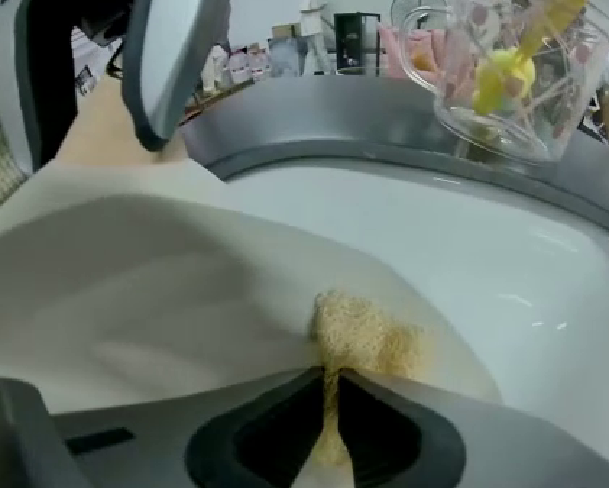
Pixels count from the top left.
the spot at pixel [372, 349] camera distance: 110 mm
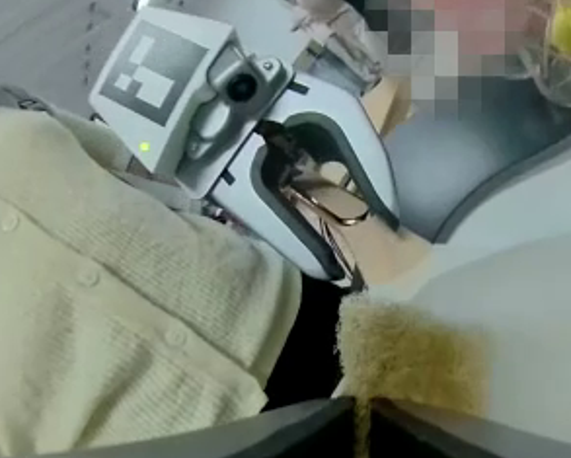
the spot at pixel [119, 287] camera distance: 219 mm
